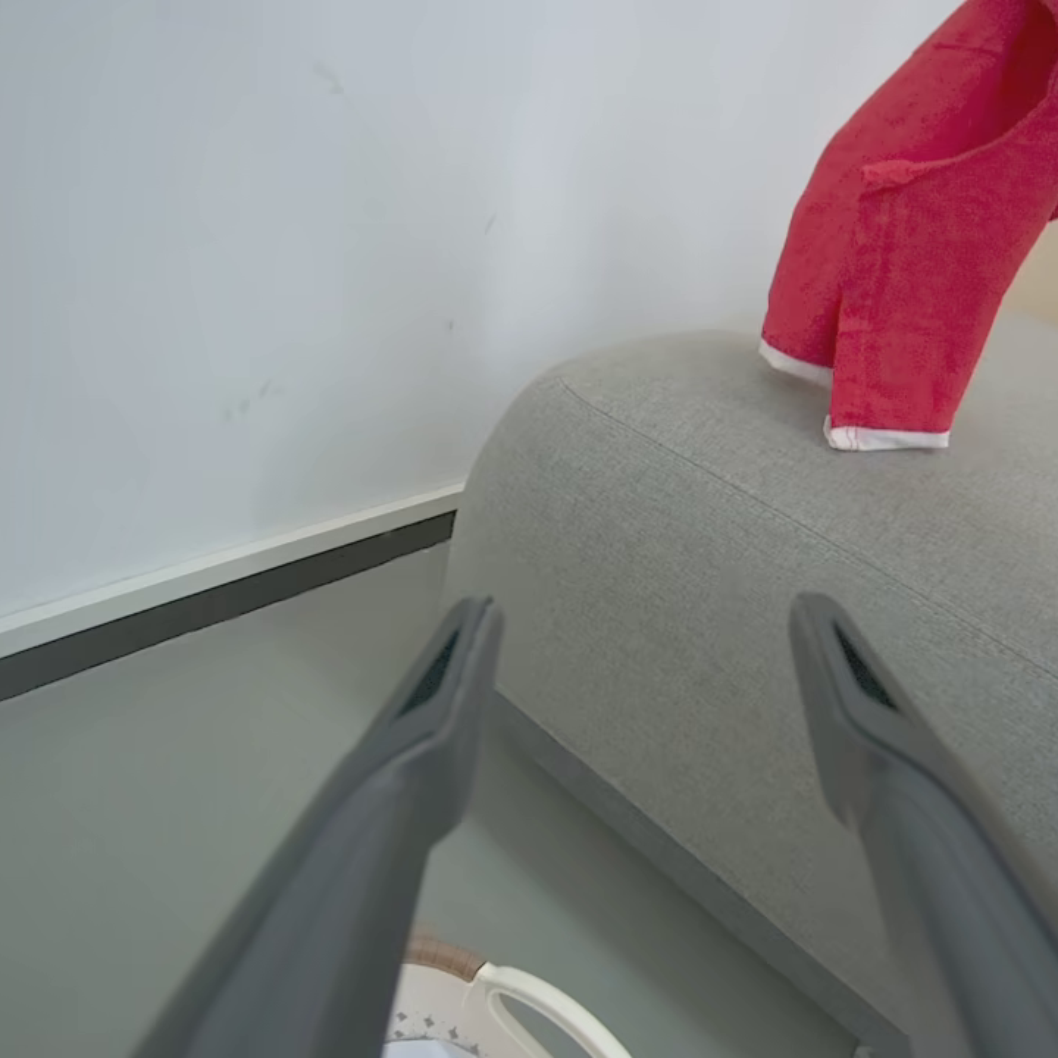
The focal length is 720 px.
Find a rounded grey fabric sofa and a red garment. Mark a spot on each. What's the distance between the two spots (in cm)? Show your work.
Rounded grey fabric sofa: at (1007, 616), depth ≈ 34.7 cm
Red garment: at (920, 221), depth ≈ 37.9 cm
Gap across the image ≈ 21.1 cm
Depth gap = 37.9 - 34.7 = 3.2 cm
Straight-line distance = sqrt(gap across the image^2 + depth gap^2) = sqrt(21.1^2 + 3.2^2) = 21.3 cm
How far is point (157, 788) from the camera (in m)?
0.498
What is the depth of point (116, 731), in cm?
52.4
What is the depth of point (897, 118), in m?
0.393
